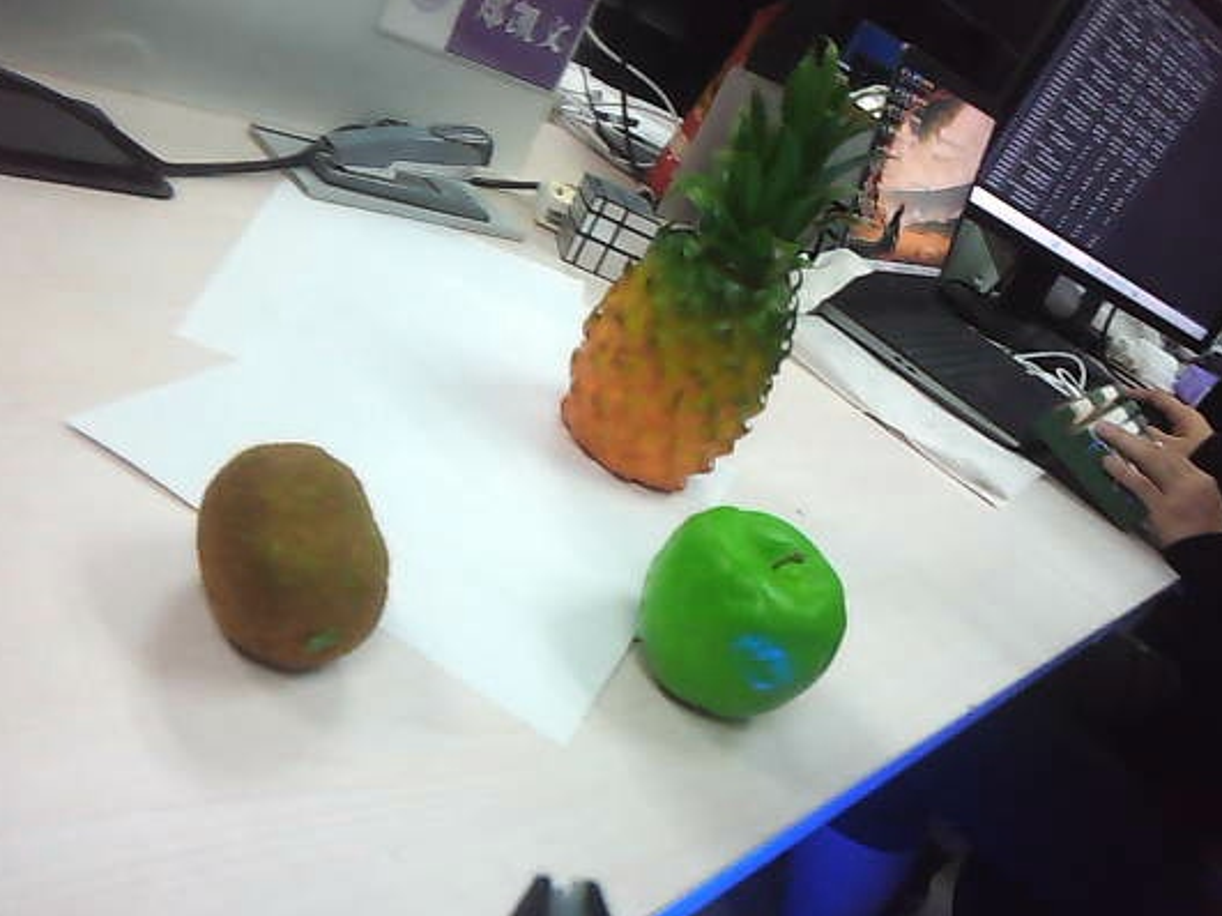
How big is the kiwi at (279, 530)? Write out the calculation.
True size ≈ 6.9 cm
Endpoints: (248, 449), (330, 659)
Size in the image = sqrt((330 - 248)^2 + (659 - 449)^2) = 225 px
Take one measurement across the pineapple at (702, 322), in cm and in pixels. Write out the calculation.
True size ≈ 20.8 cm
Endpoints: (603, 466), (853, 107)
Size in the image = sqrt((853 - 603)^2 + (466 - 107)^2) = 437 px
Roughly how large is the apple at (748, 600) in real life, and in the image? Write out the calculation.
True size ≈ 8.1 cm
Endpoints: (677, 696), (800, 532)
Size in the image = sqrt((800 - 677)^2 + (696 - 532)^2) = 205 px
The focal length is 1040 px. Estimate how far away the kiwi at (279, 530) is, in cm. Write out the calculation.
Depth = focal length * true size / size in the image = 1040 * 6.9 / 225 = 31.9 cm
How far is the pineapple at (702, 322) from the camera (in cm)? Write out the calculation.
Depth = focal length * true size / size in the image = 1040 * 20.8 / 437 = 49.5 cm
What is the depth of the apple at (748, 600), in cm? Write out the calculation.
Depth = focal length * true size / size in the image = 1040 * 8.1 / 205 = 41.1 cm
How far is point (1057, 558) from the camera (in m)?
0.796
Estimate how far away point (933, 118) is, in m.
1.094
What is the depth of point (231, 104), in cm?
70.4
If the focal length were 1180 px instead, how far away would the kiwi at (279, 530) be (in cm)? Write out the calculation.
Depth = focal length * true size / size in the image = 1180 * 6.9 / 225 = 36.2 cm
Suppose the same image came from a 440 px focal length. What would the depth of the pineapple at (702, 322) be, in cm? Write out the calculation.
Depth = focal length * true size / size in the image = 440 * 20.8 / 437 = 20.9 cm
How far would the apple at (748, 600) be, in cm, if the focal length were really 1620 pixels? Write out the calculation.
Depth = focal length * true size / size in the image = 1620 * 8.1 / 205 = 64.0 cm
